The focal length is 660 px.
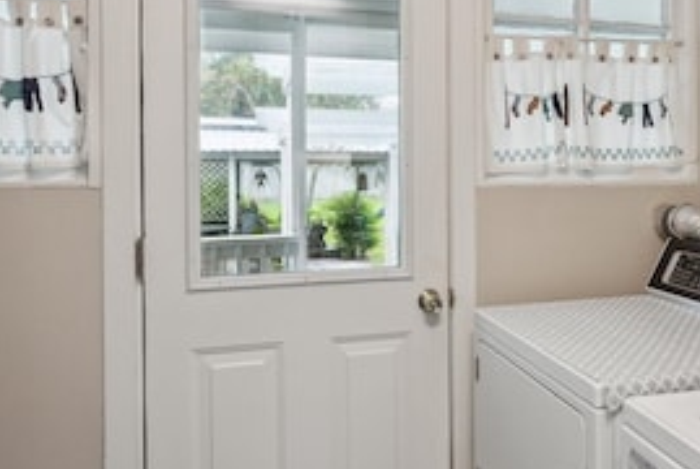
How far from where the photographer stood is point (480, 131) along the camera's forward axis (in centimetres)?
197

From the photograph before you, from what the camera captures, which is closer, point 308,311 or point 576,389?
point 576,389

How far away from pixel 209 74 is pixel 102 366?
2.64 ft

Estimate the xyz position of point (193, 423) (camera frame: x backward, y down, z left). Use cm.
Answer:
(-195, 48, 39)

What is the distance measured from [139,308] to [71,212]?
0.30 metres

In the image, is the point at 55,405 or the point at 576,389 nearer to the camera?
the point at 576,389

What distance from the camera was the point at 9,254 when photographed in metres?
1.81

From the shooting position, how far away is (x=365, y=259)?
1993 millimetres

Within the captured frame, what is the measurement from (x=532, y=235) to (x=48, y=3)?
58.5 inches

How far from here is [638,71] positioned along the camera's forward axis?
2036mm

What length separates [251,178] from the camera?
1925 millimetres

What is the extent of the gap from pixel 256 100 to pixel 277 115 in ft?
0.24

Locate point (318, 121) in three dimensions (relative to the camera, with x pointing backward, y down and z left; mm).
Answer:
(-1936, -341, 79)

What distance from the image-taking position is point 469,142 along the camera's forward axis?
1951 mm

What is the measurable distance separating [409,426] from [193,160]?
99cm

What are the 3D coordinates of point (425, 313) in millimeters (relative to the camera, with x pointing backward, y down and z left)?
(-2015, 222, -240)

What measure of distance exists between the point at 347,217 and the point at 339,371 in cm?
44

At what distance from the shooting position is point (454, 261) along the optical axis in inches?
78.8

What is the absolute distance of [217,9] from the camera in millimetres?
1843

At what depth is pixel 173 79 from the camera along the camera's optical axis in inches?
71.3

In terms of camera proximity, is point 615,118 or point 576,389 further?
point 615,118
